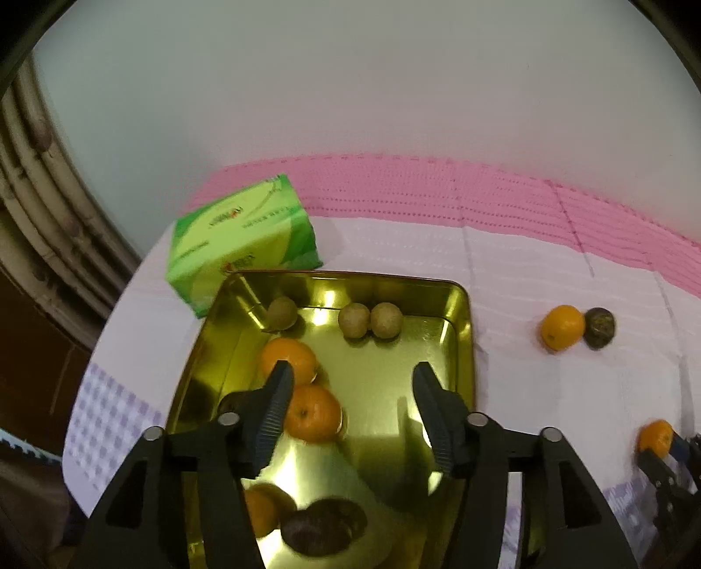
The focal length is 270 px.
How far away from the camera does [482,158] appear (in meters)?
0.319

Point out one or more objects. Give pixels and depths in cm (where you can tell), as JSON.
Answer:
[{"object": "gold tin", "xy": [465, 333], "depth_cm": 15.6}, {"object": "dark fruit", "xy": [322, 528]}, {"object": "green tissue pack", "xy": [241, 241], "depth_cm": 19.8}]

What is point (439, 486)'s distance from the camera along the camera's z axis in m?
0.135

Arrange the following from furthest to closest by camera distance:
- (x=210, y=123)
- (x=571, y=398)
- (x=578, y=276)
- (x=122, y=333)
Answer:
(x=210, y=123), (x=122, y=333), (x=578, y=276), (x=571, y=398)

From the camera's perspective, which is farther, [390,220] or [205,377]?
[390,220]

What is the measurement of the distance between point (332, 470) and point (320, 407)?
0.049 meters

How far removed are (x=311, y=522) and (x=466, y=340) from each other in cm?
14.0

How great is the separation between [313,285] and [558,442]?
176 mm

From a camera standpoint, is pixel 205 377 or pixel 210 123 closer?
pixel 205 377

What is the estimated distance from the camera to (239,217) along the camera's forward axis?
20.9 cm

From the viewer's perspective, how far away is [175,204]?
544 millimetres

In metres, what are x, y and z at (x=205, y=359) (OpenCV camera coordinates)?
(-0.104, 0.045, 0.168)

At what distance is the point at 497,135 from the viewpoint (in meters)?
0.282

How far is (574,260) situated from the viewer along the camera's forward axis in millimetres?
218

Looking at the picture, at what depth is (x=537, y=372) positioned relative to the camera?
165 mm

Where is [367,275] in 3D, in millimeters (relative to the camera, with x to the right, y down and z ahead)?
(10, -14, 178)

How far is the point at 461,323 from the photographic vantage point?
166 mm

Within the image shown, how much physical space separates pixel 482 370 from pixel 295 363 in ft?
0.430
